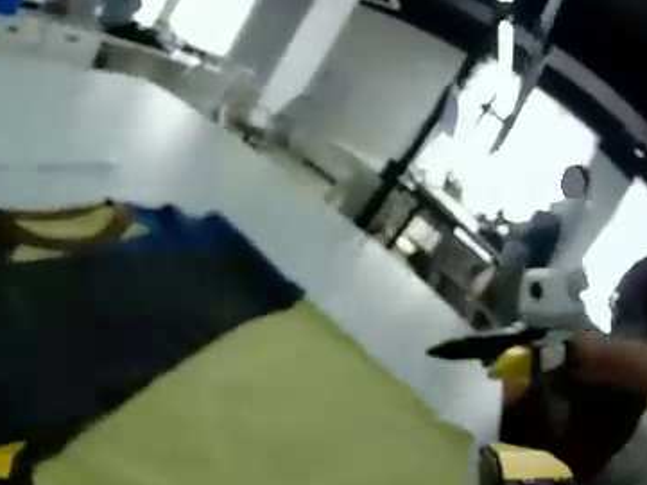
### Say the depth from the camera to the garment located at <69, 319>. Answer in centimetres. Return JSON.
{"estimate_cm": 19.0}

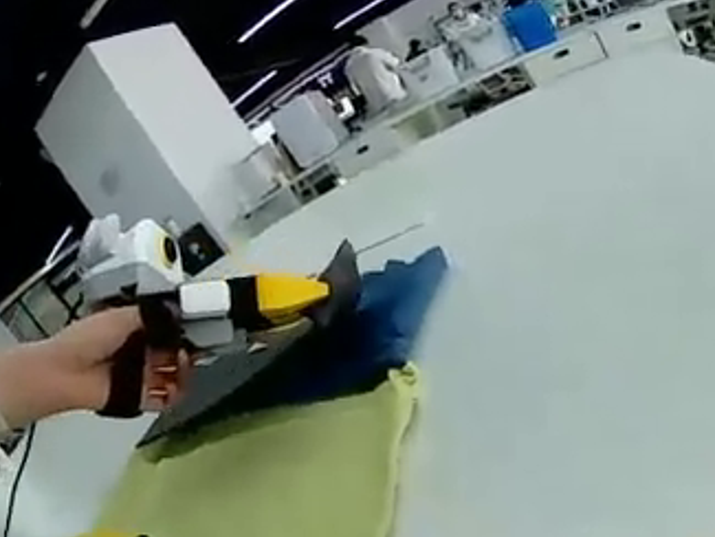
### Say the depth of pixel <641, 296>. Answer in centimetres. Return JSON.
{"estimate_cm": 21.0}

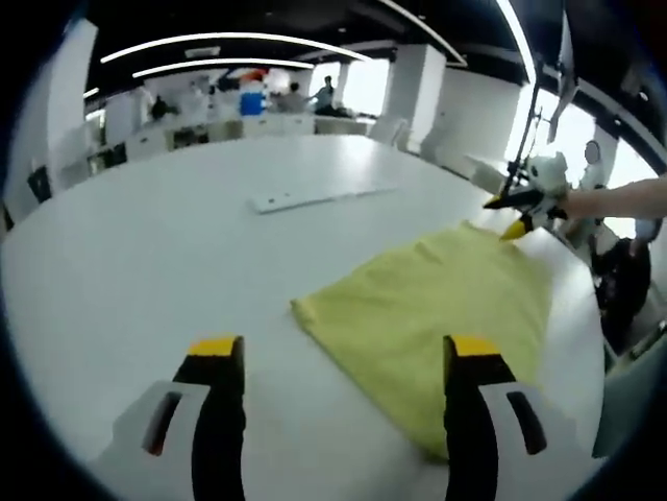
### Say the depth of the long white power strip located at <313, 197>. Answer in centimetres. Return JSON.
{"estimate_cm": 35.3}

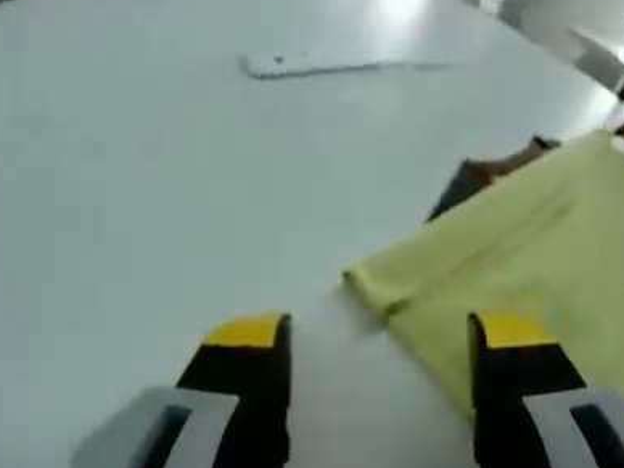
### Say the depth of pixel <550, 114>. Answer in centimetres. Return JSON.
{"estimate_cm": 32.2}

